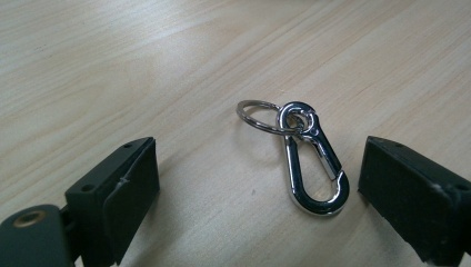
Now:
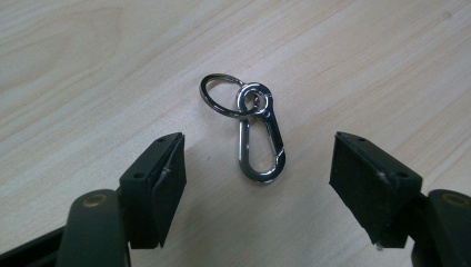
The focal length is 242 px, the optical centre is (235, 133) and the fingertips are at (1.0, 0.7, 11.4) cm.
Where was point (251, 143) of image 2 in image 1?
[303, 169]
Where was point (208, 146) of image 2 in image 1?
[251, 178]
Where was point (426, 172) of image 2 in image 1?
out of view
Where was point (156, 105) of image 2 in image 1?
[188, 138]
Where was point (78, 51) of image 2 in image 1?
[111, 96]
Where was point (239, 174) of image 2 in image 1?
[293, 207]
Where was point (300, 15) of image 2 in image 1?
[325, 43]
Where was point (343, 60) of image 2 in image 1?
[382, 77]
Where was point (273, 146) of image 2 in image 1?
[330, 168]
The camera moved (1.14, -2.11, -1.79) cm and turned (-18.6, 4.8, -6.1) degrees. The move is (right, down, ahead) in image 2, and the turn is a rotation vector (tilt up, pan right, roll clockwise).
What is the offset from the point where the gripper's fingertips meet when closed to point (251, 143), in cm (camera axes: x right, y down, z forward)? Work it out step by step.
In image 1: (303, 169)
Lens distortion: small
With the camera's turn undone = (303, 169) rotated by (18.6, -4.8, 6.1) degrees = (282, 96)
Parallax in y = 96 - 143 = -47 px
Pixels from centre = 96 - 133 = -37 px
Depth = (focal length · move down - pixels from centre · move ahead) / parallax = (242 · (-2.11) - (-37) · (-1.79)) / (-47) = (-510.62 - 66.23) / (-47) = -576.85 / (-47) = 12.3 cm
Right of the camera = (x - centre x) · depth / focal length = (251 - 235) · 12.3 / 242 = 0.8 cm
Down from the camera = (y - centre y) · depth / focal length = (143 - 133) · 12.3 / 242 = 0.5 cm
From the fingertips = (right, down, depth) - fingertips = (0.8, 0.5, 12.3) - (1.0, 0.7, 11.4) = (-0.2, -0.2, 0.9) cm
Would closing now pinch that exact spot? maybe
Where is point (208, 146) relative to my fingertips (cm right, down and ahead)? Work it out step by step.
In image 1: (251, 178)
Lens distortion: small
With the camera's turn undone = (251, 178) rotated by (18.6, -4.8, 6.1) degrees = (230, 99)
Parallax in y = 99 - 146 = -47 px
Pixels from centre = 99 - 133 = -34 px
Depth = (focal length · move down - pixels from centre · move ahead) / parallax = (242 · (-2.11) - (-34) · (-1.79)) / (-47) = (-510.62 - 60.86) / (-47) = -571.48 / (-47) = 12.2 cm
Right of the camera = (x - centre x) · depth / focal length = (208 - 235) · 12.2 / 242 = -1.4 cm
Down from the camera = (y - centre y) · depth / focal length = (146 - 133) · 12.2 / 242 = 0.7 cm
From the fingertips = (right, down, depth) - fingertips = (-1.4, 0.7, 12.2) - (1.0, 0.7, 11.4) = (-2.4, 0.0, 0.8) cm
Would closing now pinch that exact spot? maybe
